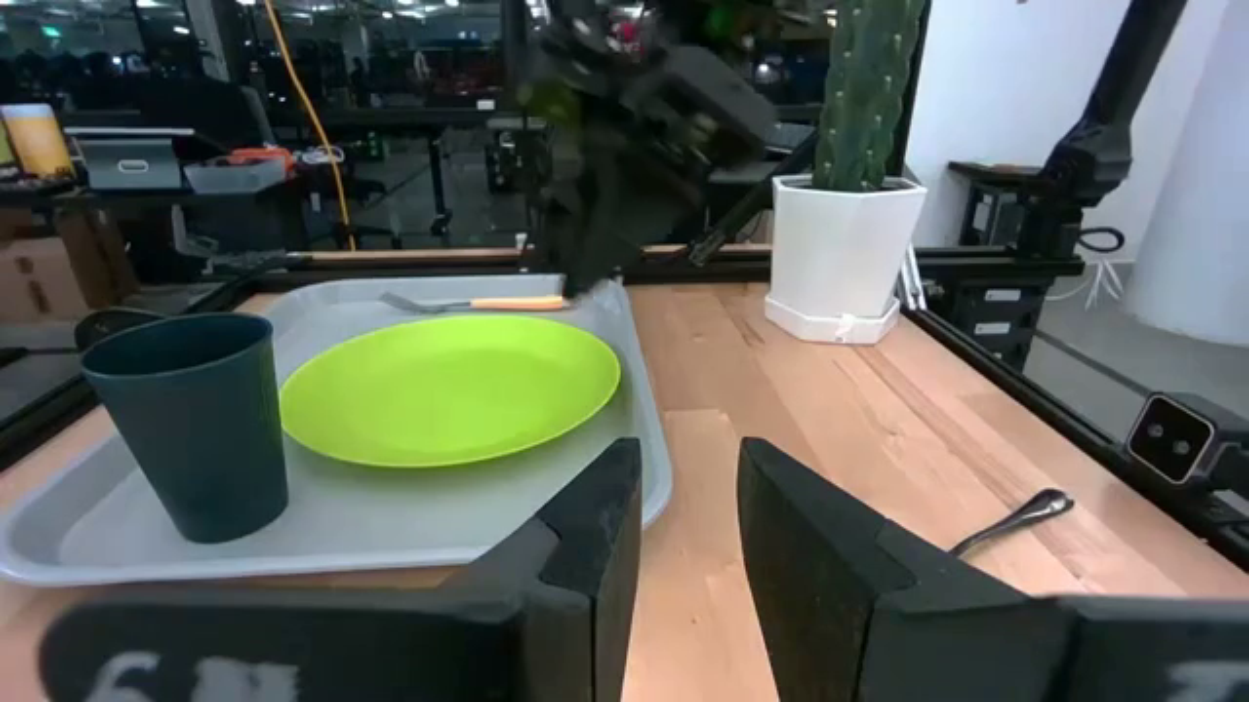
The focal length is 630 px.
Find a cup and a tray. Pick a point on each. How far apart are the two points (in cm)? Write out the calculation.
Cup: at (180, 373), depth: about 28.4 cm
Tray: at (371, 517), depth: about 35.4 cm
Difference in the image plane: about 10.2 cm
Depth difference = 35.4 - 28.4 = 7.0 cm
Total distance = sqrt(difference in the image plane^2 + depth difference^2) = sqrt(10.2^2 + 7.0^2) = 12.4 cm
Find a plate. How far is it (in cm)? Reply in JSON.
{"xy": [449, 390], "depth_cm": 48.9}
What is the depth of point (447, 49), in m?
3.257
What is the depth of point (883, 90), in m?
0.534
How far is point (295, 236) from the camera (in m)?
2.106
